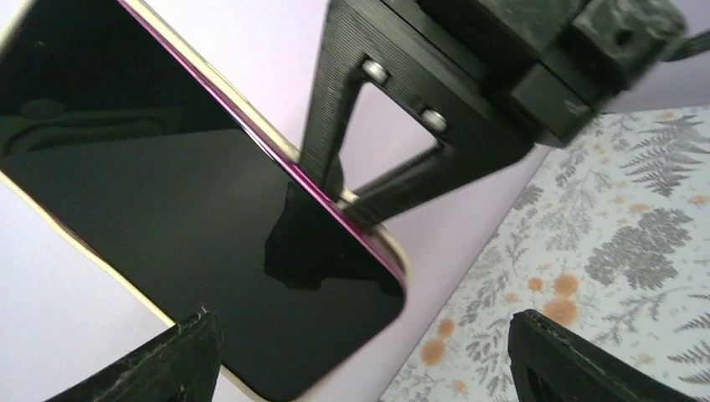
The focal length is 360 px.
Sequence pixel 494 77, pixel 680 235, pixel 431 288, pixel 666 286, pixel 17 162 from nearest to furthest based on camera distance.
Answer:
1. pixel 494 77
2. pixel 17 162
3. pixel 666 286
4. pixel 680 235
5. pixel 431 288

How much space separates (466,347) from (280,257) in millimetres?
450

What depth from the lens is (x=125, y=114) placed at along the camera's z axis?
0.113 meters

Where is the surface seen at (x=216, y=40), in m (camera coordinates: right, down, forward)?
(-0.148, -0.168, 0.380)

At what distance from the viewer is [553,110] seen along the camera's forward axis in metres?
0.077

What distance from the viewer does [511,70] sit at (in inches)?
3.30

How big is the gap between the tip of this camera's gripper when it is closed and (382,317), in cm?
3.0

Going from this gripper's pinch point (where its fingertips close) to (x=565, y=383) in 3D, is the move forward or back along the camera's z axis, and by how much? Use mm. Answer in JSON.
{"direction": "back", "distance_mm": 26}

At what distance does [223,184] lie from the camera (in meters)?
0.118

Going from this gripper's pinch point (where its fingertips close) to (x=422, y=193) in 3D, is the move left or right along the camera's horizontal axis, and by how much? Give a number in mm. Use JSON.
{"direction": "right", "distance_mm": 18}

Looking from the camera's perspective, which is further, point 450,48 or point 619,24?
point 450,48

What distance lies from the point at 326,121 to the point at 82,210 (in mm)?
90

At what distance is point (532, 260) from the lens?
0.520m

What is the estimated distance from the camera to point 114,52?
0.109 metres

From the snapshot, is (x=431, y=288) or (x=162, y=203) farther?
(x=431, y=288)

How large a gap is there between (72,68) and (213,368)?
10.0 cm

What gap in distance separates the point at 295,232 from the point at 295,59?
0.355 metres

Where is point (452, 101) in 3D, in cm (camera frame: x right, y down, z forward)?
(2.5, -2.6, 9.4)

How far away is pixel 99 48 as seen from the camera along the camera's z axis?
109mm

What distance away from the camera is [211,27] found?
37.5 cm

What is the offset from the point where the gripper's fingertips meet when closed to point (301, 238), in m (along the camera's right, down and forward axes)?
(-0.020, -0.022, 0.025)

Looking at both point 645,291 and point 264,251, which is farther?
point 645,291

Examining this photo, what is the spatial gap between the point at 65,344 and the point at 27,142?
33.3cm

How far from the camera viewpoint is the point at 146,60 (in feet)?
0.357

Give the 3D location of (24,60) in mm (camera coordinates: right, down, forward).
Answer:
(-102, -43, 110)

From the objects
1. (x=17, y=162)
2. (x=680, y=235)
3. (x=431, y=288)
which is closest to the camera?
(x=17, y=162)
